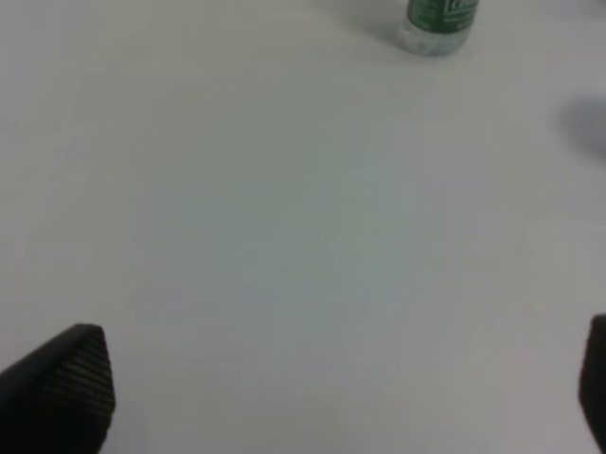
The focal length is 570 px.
### What's the range from the camera to point (556, 197)? Answer in centimeters. No need to be exact. Spell it out.
Forty-three centimetres

### The bottle is how far from the camera? Answer in centimeters. No need to be exact. Spell it out. Write none for anything that's not in the picture.
Forty-eight centimetres

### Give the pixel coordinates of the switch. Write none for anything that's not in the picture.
none

